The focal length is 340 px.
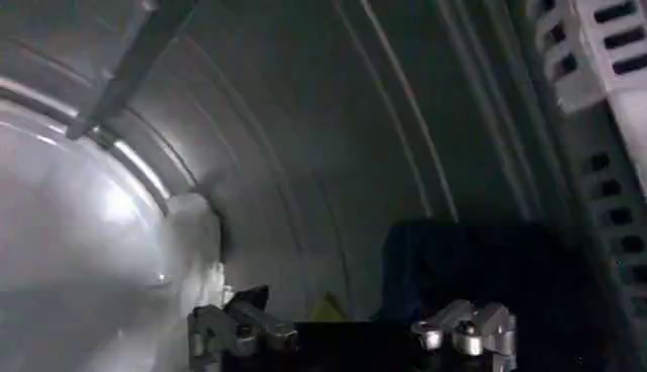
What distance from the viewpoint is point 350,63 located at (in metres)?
0.194

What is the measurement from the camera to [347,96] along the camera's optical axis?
206 millimetres

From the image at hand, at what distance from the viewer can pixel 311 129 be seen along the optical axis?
22.9cm

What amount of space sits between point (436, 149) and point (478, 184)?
0.102ft

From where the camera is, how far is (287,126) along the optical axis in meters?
0.237

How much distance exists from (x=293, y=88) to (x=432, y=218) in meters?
0.123

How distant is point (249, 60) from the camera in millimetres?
220

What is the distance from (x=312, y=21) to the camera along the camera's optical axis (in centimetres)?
19.0

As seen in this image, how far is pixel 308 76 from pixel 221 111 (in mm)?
82

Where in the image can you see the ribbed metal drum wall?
[334,131]

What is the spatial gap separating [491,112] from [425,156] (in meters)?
0.044

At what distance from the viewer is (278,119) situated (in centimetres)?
23.7

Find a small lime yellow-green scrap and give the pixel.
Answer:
(326, 306)

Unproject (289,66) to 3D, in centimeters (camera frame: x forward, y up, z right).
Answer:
(21.1, 7.6, -2.2)

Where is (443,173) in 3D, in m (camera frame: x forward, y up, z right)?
(0.200, 0.008, 0.071)

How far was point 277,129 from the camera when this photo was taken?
242 millimetres
